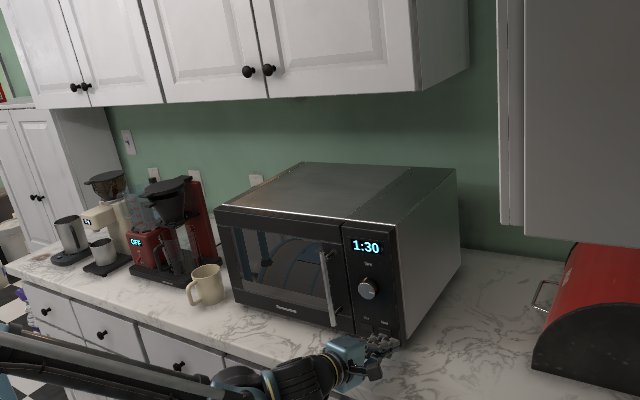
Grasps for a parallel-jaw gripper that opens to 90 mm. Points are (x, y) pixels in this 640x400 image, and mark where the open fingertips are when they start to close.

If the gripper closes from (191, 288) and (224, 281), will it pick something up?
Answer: Yes

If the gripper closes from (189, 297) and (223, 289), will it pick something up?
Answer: No

